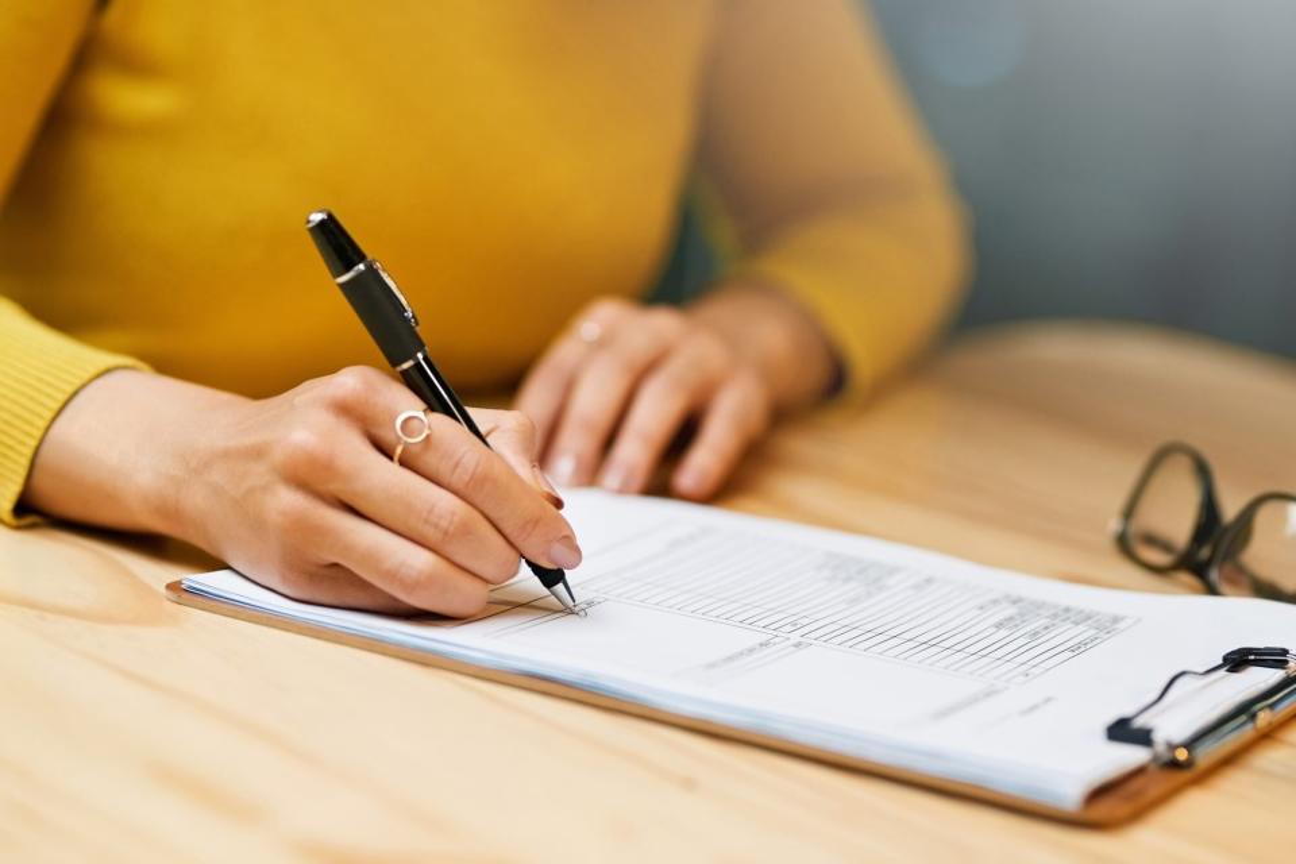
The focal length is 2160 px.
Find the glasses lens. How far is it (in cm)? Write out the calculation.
Location: (1165, 510)
Opposite edges: (1148, 566), (1183, 452)
Size in pixels = sqrt((1183 - 1148)**2 + (566 - 452)**2) = 119 px
True size ~ 3.9 cm
Distance from the camera = focal length * true size / size in pixels = 2160 * 3.9 / 119 = 70.8 cm
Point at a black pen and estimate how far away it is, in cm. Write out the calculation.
Location: (401, 343)
Opposite edges: (315, 211), (574, 610)
Size in pixels = sqrt((574 - 315)**2 + (610 - 211)**2) = 476 px
True size ~ 12.7 cm
Distance from the camera = focal length * true size / size in pixels = 2160 * 12.7 / 476 = 57.6 cm
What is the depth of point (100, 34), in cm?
69.2
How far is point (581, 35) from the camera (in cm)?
81.9
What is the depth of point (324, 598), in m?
0.566
